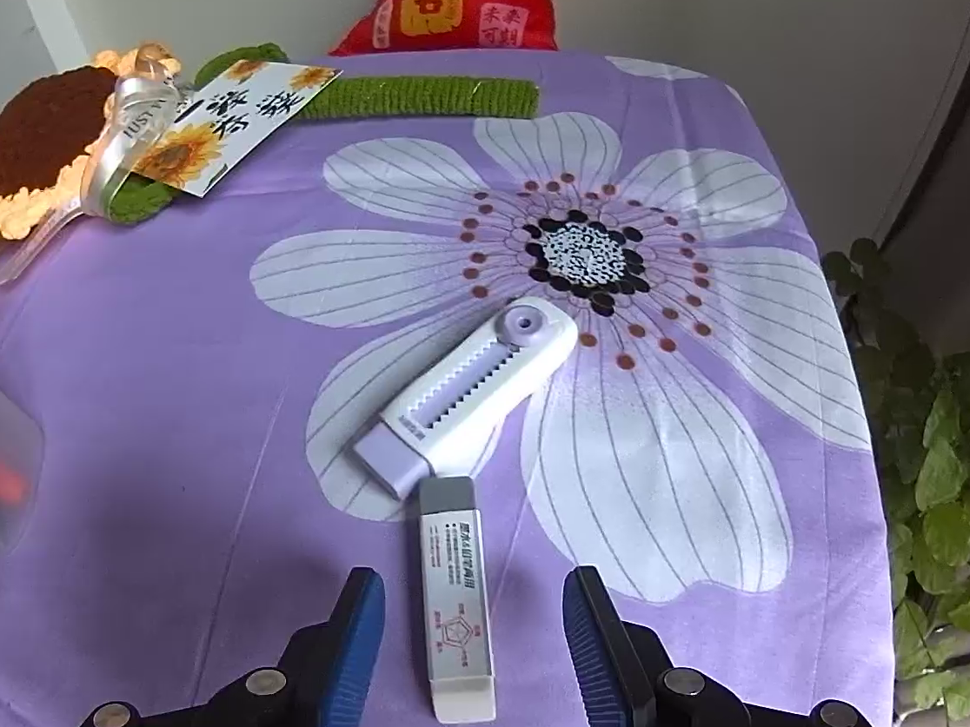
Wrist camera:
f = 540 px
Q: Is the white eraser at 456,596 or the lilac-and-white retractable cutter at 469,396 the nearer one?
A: the white eraser
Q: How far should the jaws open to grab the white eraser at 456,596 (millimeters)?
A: 17mm
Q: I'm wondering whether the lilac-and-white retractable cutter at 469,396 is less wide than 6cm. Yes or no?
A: yes
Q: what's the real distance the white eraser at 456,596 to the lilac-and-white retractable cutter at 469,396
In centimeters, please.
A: 5.7cm
